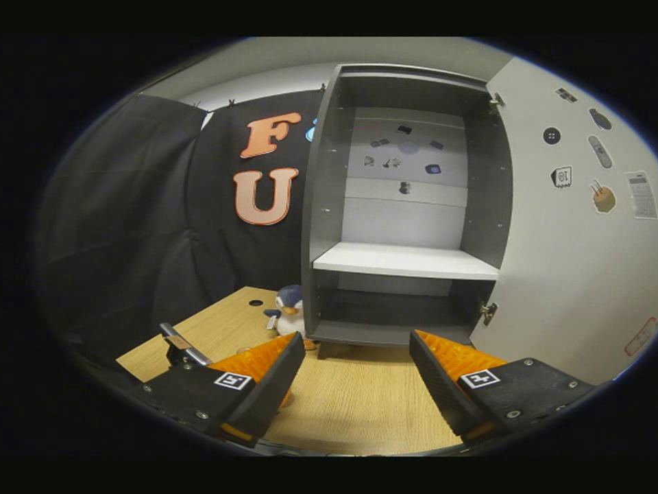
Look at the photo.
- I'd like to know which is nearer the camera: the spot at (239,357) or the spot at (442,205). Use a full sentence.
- Of the spot at (239,357) and the spot at (442,205), nearest the camera position is the spot at (239,357).
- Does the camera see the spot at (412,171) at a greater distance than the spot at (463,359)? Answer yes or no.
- Yes.
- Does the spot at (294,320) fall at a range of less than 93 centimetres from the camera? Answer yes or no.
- Yes.
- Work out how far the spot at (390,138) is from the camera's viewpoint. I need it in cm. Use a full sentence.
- The spot at (390,138) has a depth from the camera of 59.8 centimetres.
